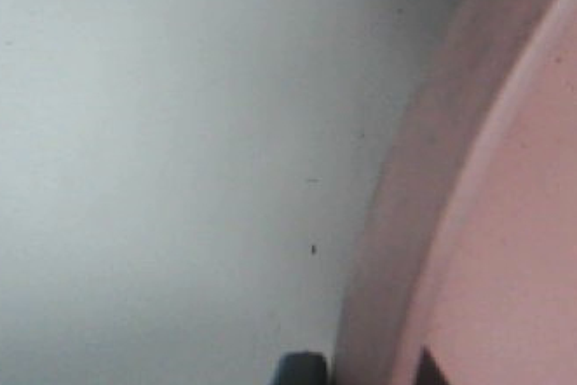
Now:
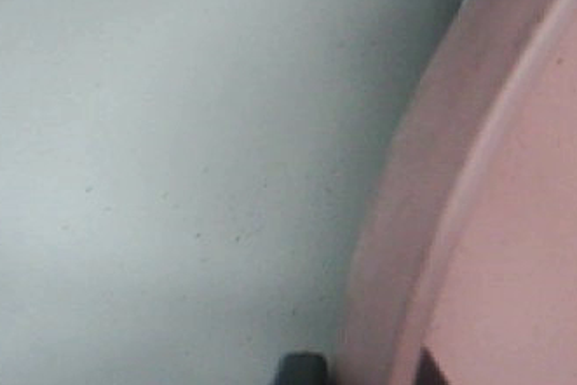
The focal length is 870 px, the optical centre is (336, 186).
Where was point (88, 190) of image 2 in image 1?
hidden
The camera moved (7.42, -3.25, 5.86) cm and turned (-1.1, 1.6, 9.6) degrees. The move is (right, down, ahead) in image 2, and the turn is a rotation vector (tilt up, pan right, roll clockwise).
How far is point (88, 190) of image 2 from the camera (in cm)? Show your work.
Same point in image 1: hidden, so can't triangulate
Depth ≈ 18.5 cm
